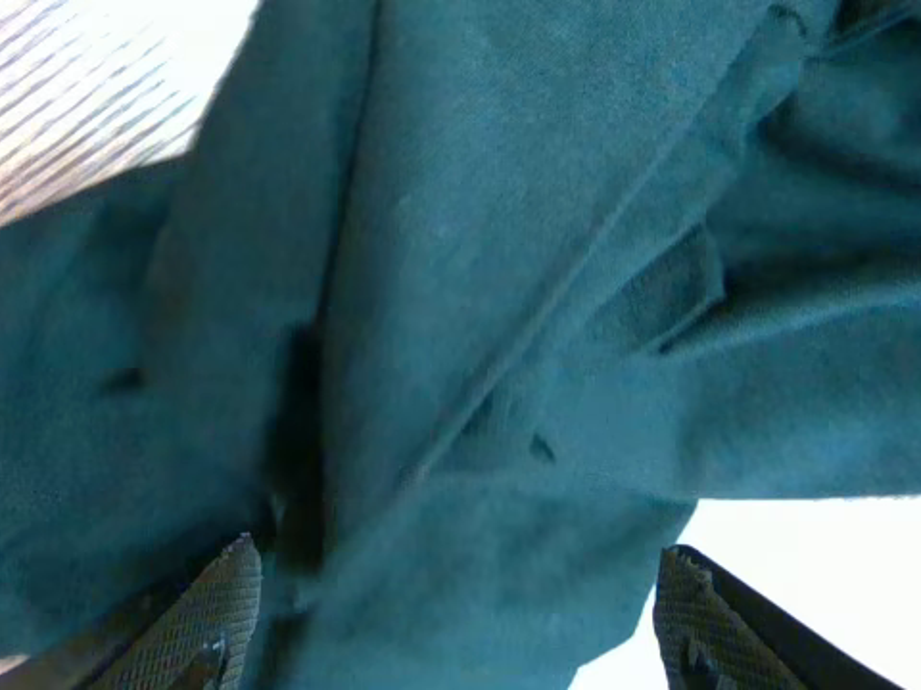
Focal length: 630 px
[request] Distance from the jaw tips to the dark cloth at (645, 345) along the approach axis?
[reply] approximately 79 mm
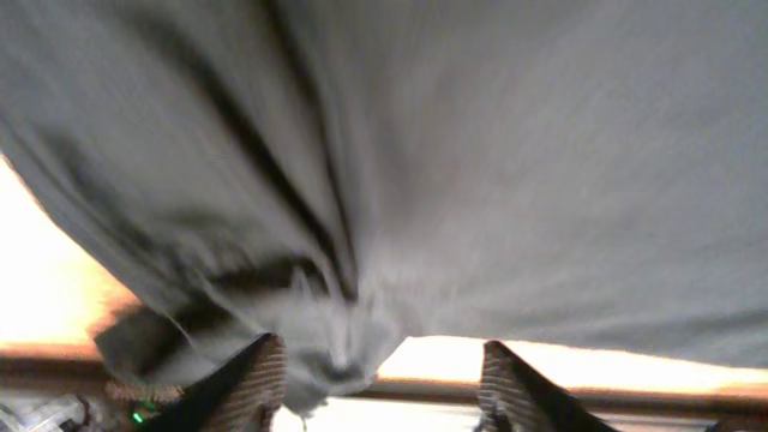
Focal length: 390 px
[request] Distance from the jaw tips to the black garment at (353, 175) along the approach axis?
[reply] approximately 92 mm
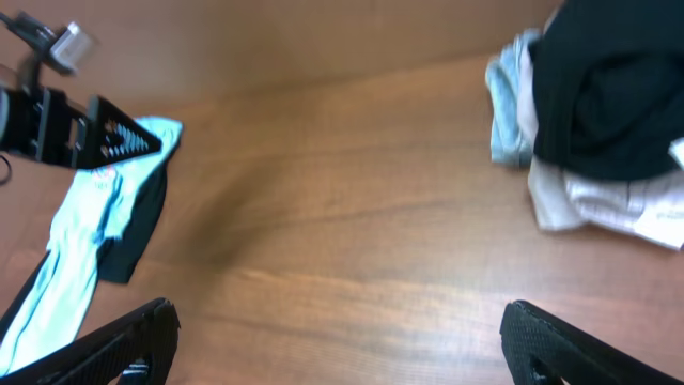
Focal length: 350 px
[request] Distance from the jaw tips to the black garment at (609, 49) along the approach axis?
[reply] approximately 255 mm
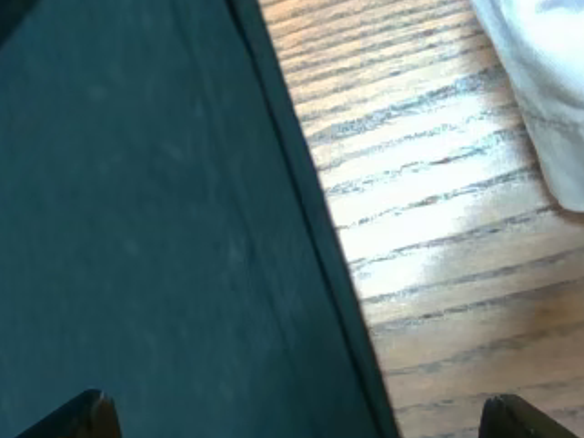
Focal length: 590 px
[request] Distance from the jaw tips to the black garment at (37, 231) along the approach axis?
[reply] approximately 100 mm
